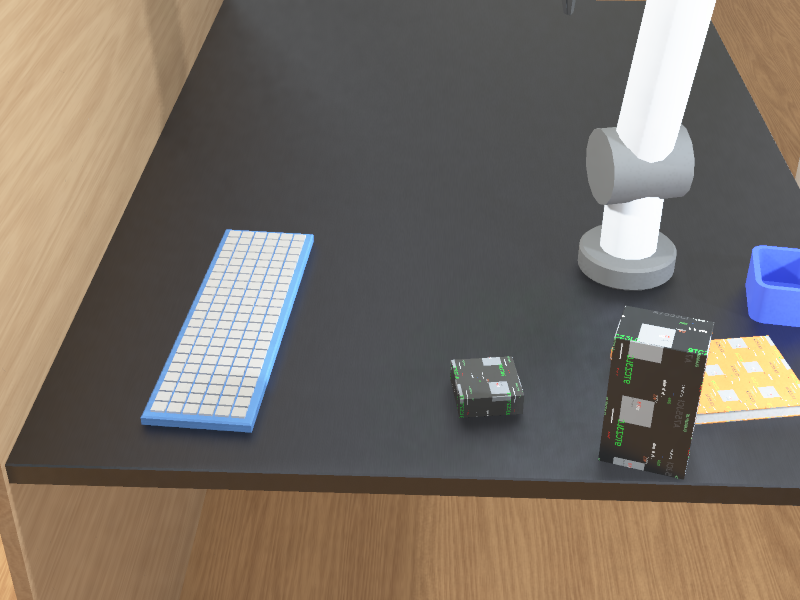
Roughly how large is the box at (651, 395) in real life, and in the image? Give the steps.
True size ~ 18.2 cm
Edge pixels: (638, 469), (667, 313)
Size in the image = sqrt((667 - 638)**2 + (469 - 313)**2) = 159 px
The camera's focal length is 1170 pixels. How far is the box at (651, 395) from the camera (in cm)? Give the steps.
Depth = focal length * true size / size in the image = 1170 * 18.2 / 159 = 133.9 cm
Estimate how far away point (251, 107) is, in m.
2.098
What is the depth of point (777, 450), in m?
1.329
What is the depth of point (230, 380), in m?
1.404
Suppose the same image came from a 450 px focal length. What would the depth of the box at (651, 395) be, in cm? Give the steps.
Depth = focal length * true size / size in the image = 450 * 18.2 / 159 = 51.5 cm
